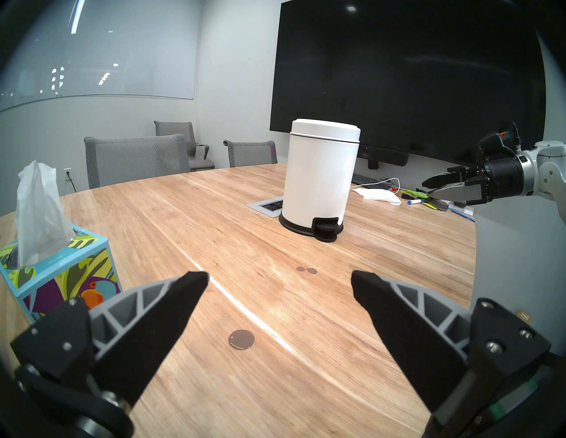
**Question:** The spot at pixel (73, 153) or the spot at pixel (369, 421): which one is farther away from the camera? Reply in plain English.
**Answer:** That would be the spot at pixel (73, 153).

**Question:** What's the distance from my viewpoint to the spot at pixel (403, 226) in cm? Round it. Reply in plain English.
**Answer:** I'd say 66 centimetres.

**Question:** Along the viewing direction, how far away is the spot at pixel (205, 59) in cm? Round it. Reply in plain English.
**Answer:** The depth is 219 centimetres.

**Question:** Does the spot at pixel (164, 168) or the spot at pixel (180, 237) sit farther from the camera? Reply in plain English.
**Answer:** The spot at pixel (164, 168) is more distant.

